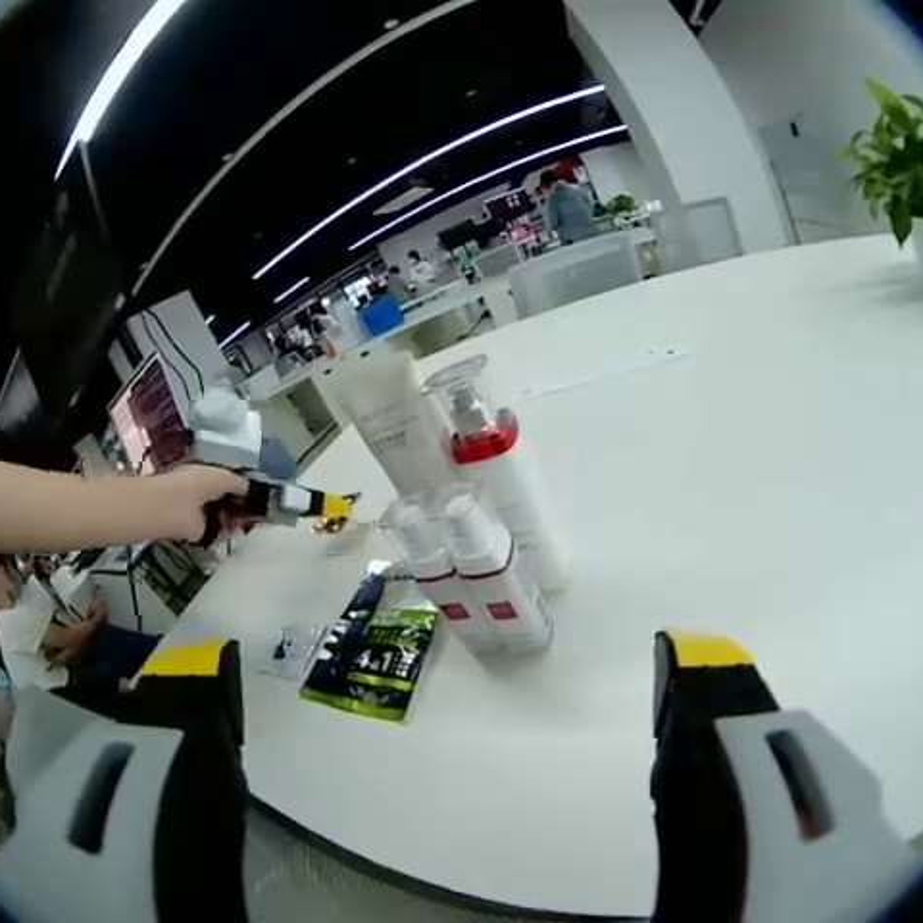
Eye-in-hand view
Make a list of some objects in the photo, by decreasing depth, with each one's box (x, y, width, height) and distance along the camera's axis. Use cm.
- computer monitor: [438, 217, 64, 35]; 430.9 cm
- computer monitor: [485, 188, 50, 37]; 395.5 cm
- gray office chair: [475, 244, 46, 35]; 306.2 cm
- blue box: [358, 292, 46, 45]; 283.1 cm
- gray office chair: [652, 198, 92, 75]; 129.7 cm
- gray office chair: [510, 231, 132, 88]; 103.7 cm
- computer monitor: [102, 354, 88, 119]; 65.0 cm
- white squeeze tube: [338, 352, 120, 144]; 23.4 cm
- bottle with red collar: [425, 354, 144, 238]; 21.9 cm
- white squeeze tube: [379, 496, 125, 160]; 20.5 cm
- white squeeze tube: [437, 485, 115, 169]; 19.4 cm

